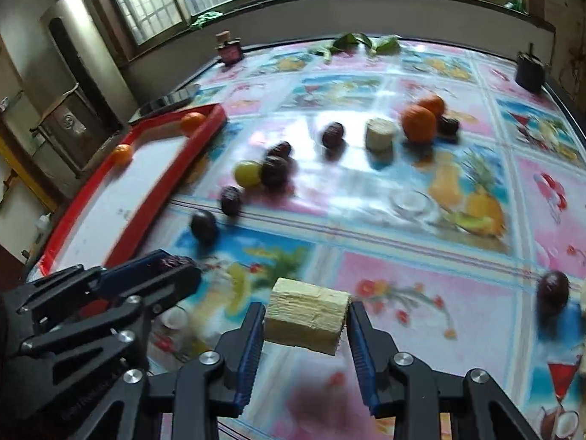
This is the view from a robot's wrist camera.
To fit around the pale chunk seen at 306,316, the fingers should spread 3.3 cm.
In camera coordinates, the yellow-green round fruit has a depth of 21.7 cm.
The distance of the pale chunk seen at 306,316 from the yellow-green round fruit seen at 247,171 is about 15.3 cm.
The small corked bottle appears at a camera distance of 48.6 cm.
